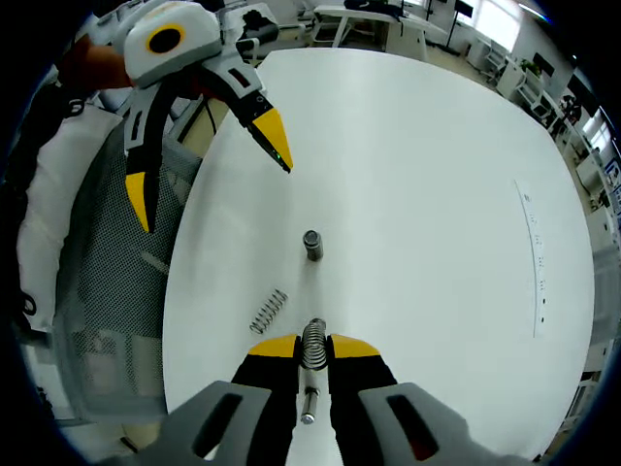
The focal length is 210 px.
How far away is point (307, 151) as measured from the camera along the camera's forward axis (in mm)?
274

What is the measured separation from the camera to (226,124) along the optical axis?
12.27 inches

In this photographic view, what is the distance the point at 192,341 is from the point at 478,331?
36.8cm

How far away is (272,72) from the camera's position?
0.371 meters

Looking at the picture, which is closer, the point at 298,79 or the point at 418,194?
the point at 418,194

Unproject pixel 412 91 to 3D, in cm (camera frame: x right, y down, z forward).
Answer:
(21.8, -32.9, 32.4)

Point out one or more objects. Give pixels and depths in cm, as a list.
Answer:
- pin (309, 402): 15.0 cm

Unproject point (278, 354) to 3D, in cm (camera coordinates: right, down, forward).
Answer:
(-1.6, 5.2, 8.2)

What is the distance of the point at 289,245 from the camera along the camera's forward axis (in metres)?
0.233

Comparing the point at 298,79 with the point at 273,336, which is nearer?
the point at 273,336

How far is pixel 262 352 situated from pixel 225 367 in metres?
0.167

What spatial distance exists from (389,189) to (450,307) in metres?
0.169

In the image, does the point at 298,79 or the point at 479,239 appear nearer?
the point at 479,239

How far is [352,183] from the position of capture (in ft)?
0.832

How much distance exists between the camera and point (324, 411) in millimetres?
171

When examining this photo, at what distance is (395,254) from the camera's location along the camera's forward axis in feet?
0.729

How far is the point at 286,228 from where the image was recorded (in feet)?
0.786

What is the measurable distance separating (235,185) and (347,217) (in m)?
0.160
